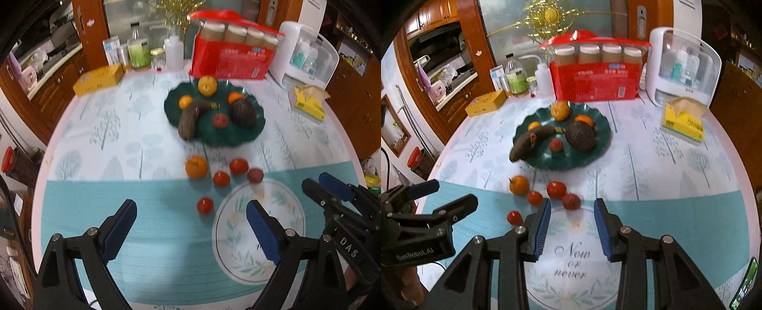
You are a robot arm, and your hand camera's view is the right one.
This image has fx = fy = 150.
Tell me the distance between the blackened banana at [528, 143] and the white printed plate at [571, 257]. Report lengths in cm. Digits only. 23.8
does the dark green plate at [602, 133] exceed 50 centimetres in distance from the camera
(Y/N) N.
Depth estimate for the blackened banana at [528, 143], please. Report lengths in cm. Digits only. 30.1
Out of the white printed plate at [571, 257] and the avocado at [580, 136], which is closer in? white printed plate
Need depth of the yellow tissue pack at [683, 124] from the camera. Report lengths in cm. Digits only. 28.8
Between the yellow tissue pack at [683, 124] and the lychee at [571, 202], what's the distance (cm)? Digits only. 33.9
